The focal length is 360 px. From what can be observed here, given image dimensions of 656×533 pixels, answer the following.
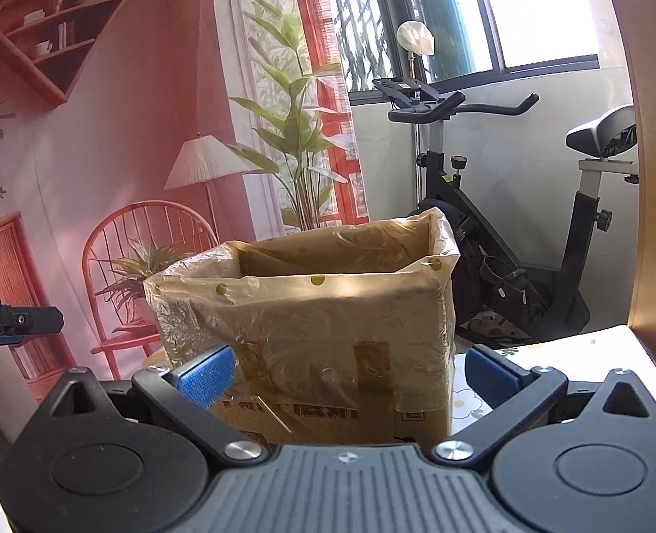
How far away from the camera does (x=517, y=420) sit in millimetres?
64

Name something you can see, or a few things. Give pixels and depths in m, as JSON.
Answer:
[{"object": "translucent yellow-dotted plastic bag", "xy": [313, 322], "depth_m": 0.277}, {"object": "black exercise bike", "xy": [480, 221], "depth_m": 1.066}]

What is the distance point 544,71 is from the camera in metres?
0.96

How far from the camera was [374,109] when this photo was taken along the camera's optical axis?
4.782 feet

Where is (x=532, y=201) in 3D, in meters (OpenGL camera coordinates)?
(0.736, 0.234, -1.139)

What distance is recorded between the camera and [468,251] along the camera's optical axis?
3.710 feet

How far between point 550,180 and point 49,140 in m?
1.53

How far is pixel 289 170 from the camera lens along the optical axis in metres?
1.03

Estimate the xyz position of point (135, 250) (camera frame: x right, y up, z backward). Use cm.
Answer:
(-51.5, 3.9, -86.5)

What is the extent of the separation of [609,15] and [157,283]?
4.115 feet

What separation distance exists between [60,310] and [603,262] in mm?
1639

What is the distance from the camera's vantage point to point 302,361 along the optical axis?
295mm

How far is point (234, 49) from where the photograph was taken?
2.844 feet

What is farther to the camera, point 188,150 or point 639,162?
point 188,150

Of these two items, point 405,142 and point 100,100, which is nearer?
point 100,100

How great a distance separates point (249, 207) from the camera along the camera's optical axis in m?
0.99

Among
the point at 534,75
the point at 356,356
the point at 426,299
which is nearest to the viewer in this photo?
the point at 426,299

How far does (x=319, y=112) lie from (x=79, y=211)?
0.75 metres
